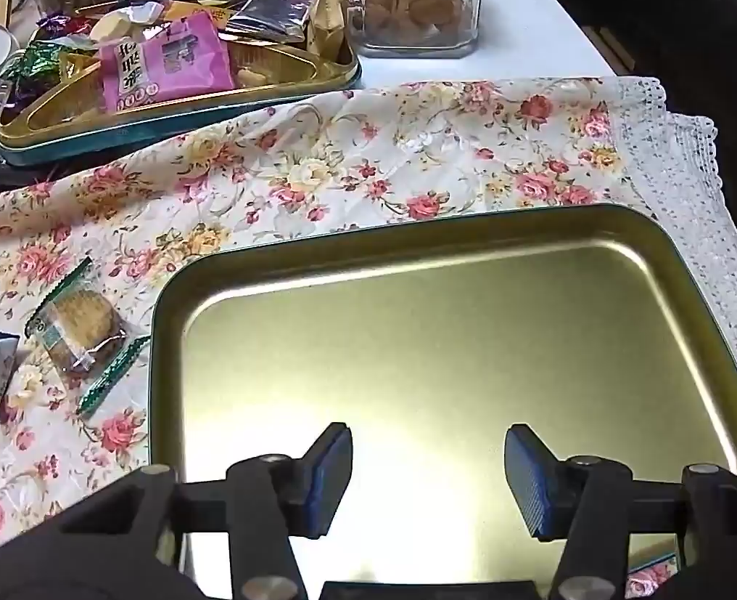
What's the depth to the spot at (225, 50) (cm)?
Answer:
36.6
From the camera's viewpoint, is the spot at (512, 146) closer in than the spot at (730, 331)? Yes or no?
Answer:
No.
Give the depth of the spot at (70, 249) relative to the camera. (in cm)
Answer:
34.8
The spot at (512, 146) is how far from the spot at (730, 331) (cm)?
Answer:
20.5
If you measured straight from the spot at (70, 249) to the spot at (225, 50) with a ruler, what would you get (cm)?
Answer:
18.4
